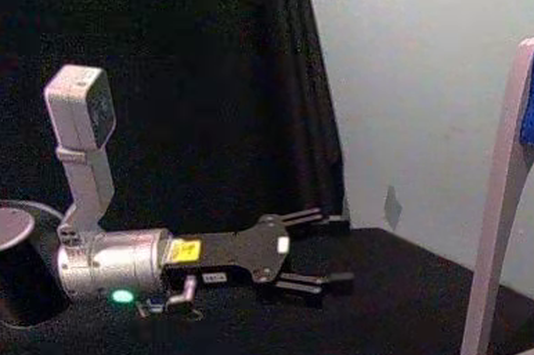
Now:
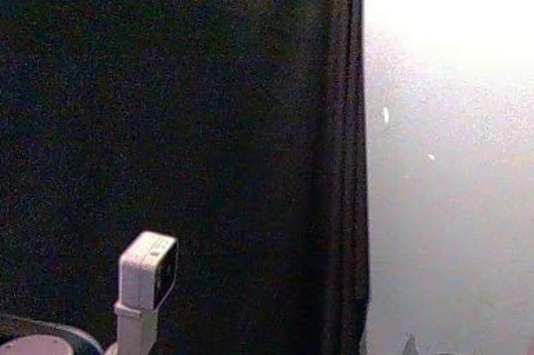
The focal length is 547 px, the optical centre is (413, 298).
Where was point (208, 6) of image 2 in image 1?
out of view
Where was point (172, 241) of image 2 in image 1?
[98, 71]
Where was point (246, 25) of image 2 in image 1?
out of view
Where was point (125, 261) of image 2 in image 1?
[50, 95]
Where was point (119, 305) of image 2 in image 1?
[60, 150]
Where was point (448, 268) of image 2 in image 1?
[415, 103]
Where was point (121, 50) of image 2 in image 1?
out of view
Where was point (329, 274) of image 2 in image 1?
[297, 140]
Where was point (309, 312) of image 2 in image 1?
[284, 185]
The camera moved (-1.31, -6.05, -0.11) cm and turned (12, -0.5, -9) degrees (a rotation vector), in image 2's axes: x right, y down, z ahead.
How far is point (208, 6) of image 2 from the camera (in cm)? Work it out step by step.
Match in image 1: out of view, so can't triangulate
Estimated depth ≈ 89.3 cm
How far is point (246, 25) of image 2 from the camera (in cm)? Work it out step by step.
Match in image 1: out of view, so can't triangulate
Estimated depth ≈ 93.0 cm
